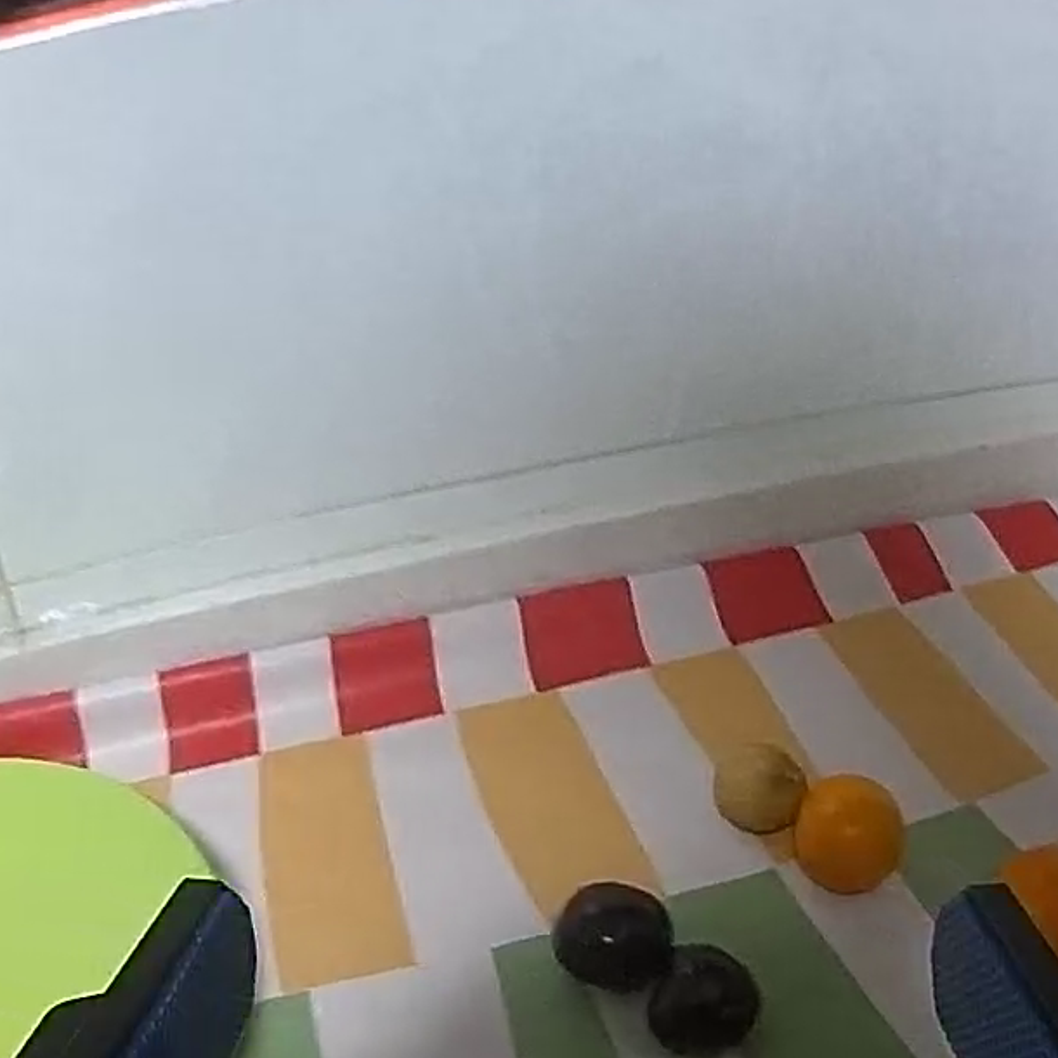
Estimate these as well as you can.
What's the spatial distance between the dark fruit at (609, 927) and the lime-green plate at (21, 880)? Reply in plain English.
The distance from the dark fruit at (609, 927) to the lime-green plate at (21, 880) is 18.2 centimeters.
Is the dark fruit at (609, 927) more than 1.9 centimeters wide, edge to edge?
Yes.
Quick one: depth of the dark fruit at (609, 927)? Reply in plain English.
Along the camera's viewing axis, the dark fruit at (609, 927) is 25.4 centimeters out.
